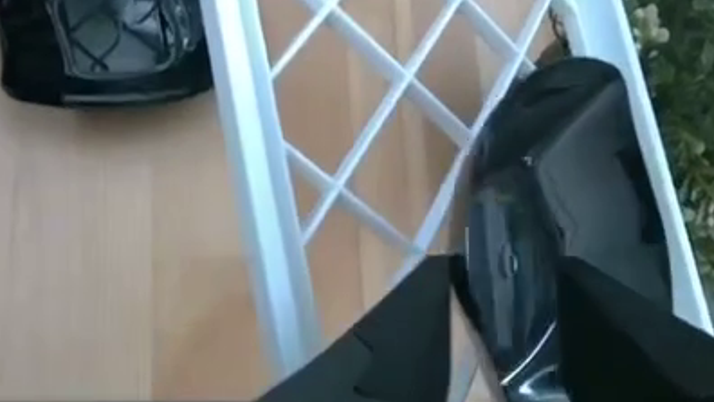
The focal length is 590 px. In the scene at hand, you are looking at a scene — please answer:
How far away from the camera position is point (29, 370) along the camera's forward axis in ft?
0.726

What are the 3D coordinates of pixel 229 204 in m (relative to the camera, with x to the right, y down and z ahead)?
(-0.055, 0.001, 0.271)

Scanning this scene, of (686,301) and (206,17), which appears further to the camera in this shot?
(686,301)

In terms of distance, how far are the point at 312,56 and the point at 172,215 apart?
10.8 centimetres

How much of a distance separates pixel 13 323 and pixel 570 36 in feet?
0.708

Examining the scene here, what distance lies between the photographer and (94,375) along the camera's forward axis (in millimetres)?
230

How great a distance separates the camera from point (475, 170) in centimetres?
11.9

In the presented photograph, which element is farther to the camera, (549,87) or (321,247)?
(321,247)

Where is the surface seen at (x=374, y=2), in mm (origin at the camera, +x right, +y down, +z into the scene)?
(10, -112, 331)

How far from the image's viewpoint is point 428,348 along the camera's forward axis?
2.83 inches

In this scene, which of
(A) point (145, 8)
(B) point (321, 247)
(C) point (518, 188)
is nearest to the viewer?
(C) point (518, 188)

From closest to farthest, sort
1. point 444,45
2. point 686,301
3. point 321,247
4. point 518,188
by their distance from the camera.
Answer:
point 518,188
point 686,301
point 321,247
point 444,45

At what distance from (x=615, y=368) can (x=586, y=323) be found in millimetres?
10

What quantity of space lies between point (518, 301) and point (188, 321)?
6.94 inches

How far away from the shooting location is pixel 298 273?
0.116 m

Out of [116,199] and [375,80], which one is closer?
[116,199]

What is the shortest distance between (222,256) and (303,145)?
2.65 inches

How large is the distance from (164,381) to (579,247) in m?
0.181

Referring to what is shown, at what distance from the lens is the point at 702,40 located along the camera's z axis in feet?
0.638

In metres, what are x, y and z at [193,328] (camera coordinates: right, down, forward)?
(-0.065, 0.052, 0.252)

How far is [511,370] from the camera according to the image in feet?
0.341

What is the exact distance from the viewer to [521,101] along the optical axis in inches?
5.24

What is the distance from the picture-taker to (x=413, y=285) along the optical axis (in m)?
0.088
